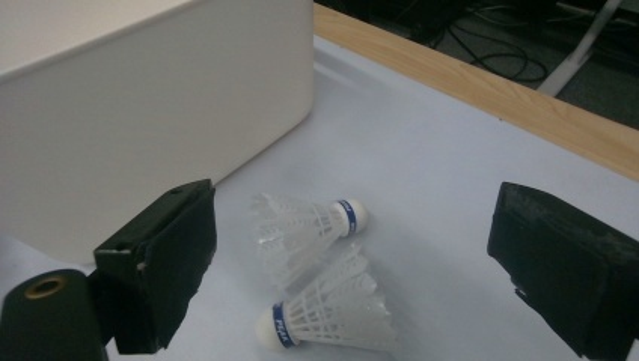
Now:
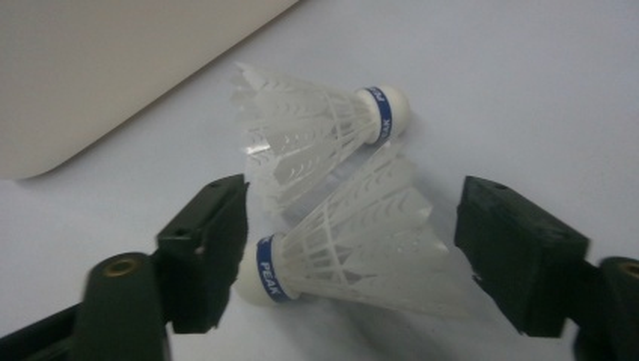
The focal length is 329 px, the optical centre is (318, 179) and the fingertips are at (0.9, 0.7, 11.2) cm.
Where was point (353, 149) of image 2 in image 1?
[332, 241]
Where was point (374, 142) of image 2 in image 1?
[346, 236]
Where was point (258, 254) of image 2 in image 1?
[274, 315]
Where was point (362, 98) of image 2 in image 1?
[336, 208]
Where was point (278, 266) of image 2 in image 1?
[287, 323]
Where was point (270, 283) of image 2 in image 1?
[282, 334]
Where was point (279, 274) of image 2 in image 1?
[288, 328]
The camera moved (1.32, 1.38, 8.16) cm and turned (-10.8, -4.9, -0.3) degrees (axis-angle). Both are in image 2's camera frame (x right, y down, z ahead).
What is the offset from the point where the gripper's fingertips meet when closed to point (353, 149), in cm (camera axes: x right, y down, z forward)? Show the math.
Same point in image 1: (332, 241)
Lens distortion: small
Without the rotation = (332, 241) rotated by (10.8, 4.9, 0.3) degrees = (360, 179)
Shift in y = 179 - 149 = 30 px
Pixels from centre = 179 - 179 = 0 px
Depth = (focal length * move down - pixels from centre * move ahead) / shift = (329 * 1.38 - 0 * 8.16) / 30 = (454.02 - 0) / 30 = 454.02 / 30 = 15.1 cm
Right of the camera = (x - centre x) * depth / focal length = (353 - 318) * 15.1 / 329 = 1.6 cm
Down from the camera = (y - centre y) * depth / focal length = (149 - 179) * 15.1 / 329 = -1.4 cm
From the fingertips = (right, down, depth) - fingertips = (1.6, -1.4, 15.1) - (0.9, 0.7, 11.2) = (0.7, -2.1, 3.9) cm
Between the fingers? no
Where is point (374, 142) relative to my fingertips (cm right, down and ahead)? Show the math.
Same point in image 1: (346, 236)
Lens distortion: small
Without the rotation = (346, 236) rotated by (10.8, 4.9, 0.3) degrees = (374, 174)
Shift in y = 174 - 142 = 32 px
Pixels from centre = 174 - 179 = -5 px
Depth = (focal length * move down - pixels from centre * move ahead) / shift = (329 * 1.38 - (-5) * 8.16) / 32 = (454.02 - (-40.8)) / 32 = 494.82 / 32 = 15.5 cm
Right of the camera = (x - centre x) * depth / focal length = (374 - 318) * 15.5 / 329 = 2.6 cm
Down from the camera = (y - centre y) * depth / focal length = (142 - 179) * 15.5 / 329 = -1.7 cm
From the fingertips = (right, down, depth) - fingertips = (2.6, -1.7, 15.5) - (0.9, 0.7, 11.2) = (1.7, -2.4, 4.3) cm
Between the fingers? no
